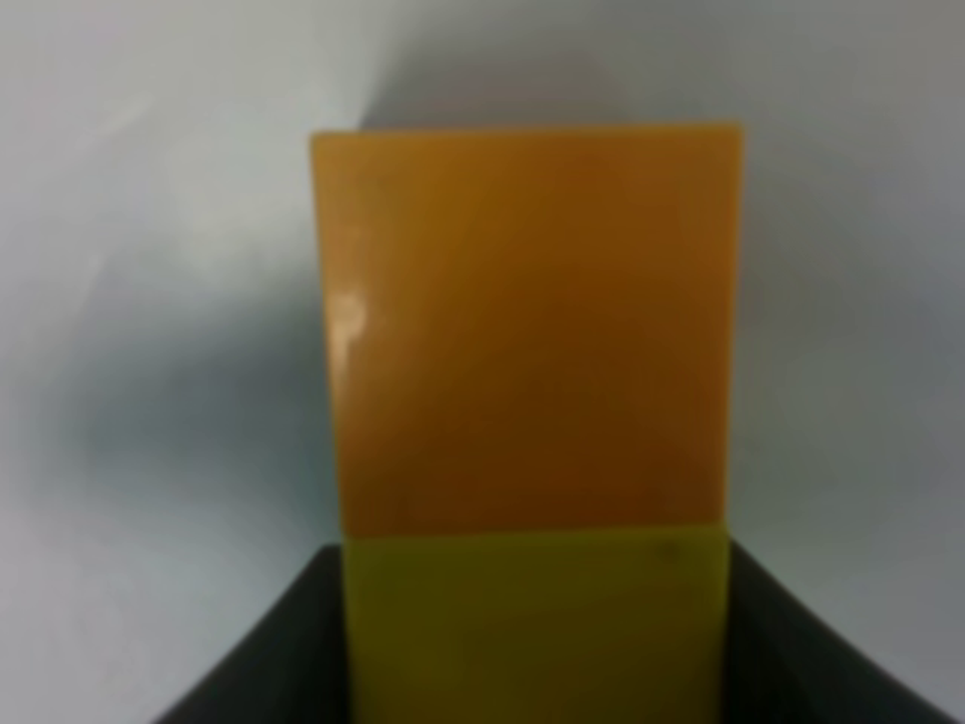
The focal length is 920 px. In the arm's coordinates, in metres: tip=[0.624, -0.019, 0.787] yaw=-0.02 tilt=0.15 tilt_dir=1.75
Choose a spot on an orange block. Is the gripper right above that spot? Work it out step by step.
Orange block: at (528, 323)
Spot straight below the gripper: (504, 591)
Error right in the picture ~ 0.001 m
Error up in the picture ~ 0.038 m
Picture right, in the arm's axes = (cos(yaw), sin(yaw)) = (cos(-0.02), sin(-0.02)) = (1.000, -0.020)
Picture up, in the arm's axes = (-sin(yaw), cos(yaw)) = (0.020, 1.000)
Move = error right * picture right + error up * picture up = 0.001 * (1.000, -0.020) + 0.038 * (0.020, 1.000) = (0.002, 0.038) m
Target = tip + move = (0.624, -0.019) + (0.002, 0.038) = (0.626, 0.019) m
Length of the move = sqrt(0.002**2 + 0.038**2) = 0.038 m
Lined up (within 0.02 m)? 0.038 >= 0.02, so no
